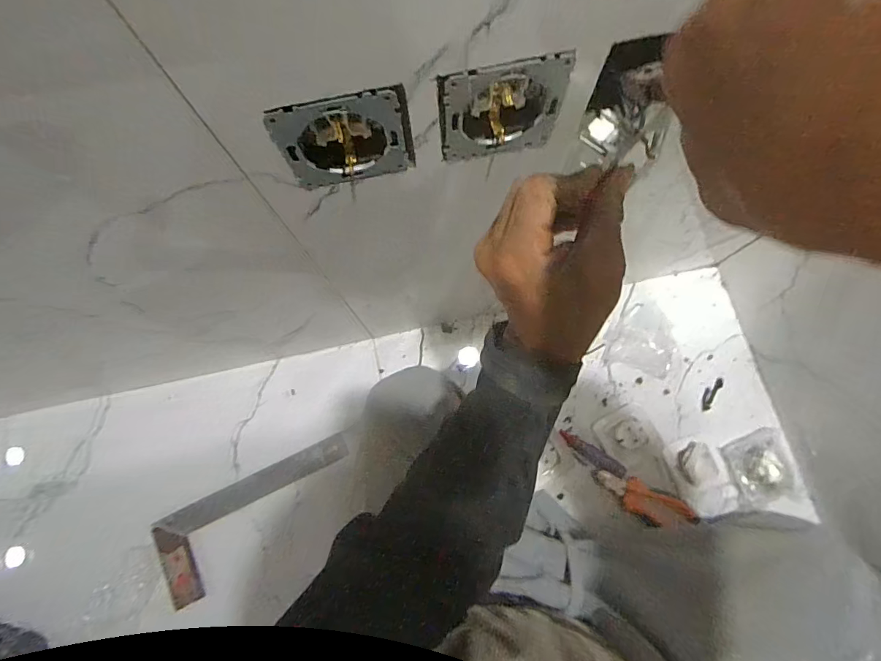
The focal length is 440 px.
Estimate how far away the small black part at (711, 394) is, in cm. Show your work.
Edges: (720, 377), (702, 411)
True size across the line of sight ≈ 5.9 cm
Size in pixels = √((720 − 702)² + (411 − 377)²) = 38 px
Depth = focal length × true size / size in pixels = 440 × 5.9 / 38 = 68.3 cm
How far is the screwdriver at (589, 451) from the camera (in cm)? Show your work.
Edges: (561, 437), (628, 476)
True size across the line of sight ≈ 11.5 cm
Size in pixels = √((628 − 561)² + (476 − 437)²) = 78 px
Depth = focal length × true size / size in pixels = 440 × 11.5 / 78 = 64.9 cm
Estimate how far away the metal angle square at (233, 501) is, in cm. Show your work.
Edges: (155, 549), (349, 452)
True size across the line of sight ≈ 32.5 cm
Size in pixels = √((349 − 155)² + (549 − 452)²) = 217 px
Depth = focal length × true size / size in pixels = 440 × 32.5 / 217 = 65.9 cm
